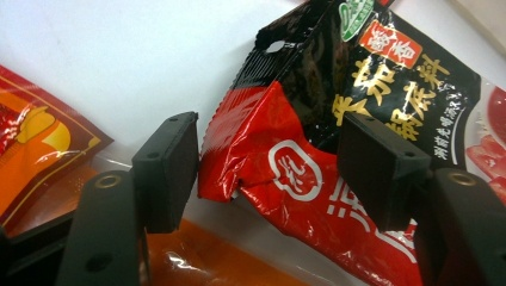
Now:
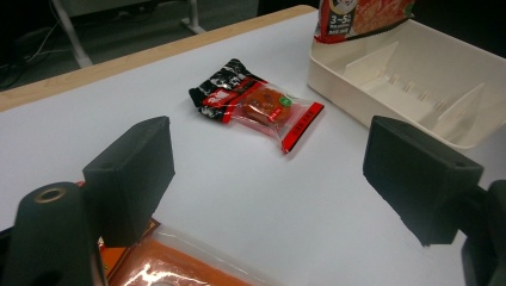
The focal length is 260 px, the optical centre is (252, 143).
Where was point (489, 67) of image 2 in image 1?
out of view
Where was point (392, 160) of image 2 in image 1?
on the gripper
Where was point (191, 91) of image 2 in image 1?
out of view
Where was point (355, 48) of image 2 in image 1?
out of view
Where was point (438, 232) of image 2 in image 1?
on the gripper
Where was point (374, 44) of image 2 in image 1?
out of view
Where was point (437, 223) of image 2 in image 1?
on the gripper
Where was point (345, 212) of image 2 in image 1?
hidden
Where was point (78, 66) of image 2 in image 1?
out of view
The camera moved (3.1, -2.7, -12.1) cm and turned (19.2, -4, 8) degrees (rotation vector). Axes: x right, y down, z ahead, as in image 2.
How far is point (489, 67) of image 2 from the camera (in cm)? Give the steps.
Same point in image 1: out of view, so can't triangulate
Estimated depth ≈ 31.4 cm
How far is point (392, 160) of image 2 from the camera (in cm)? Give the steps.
Same point in image 1: it moves with the camera, so can't triangulate
Estimated depth ≈ 8.6 cm
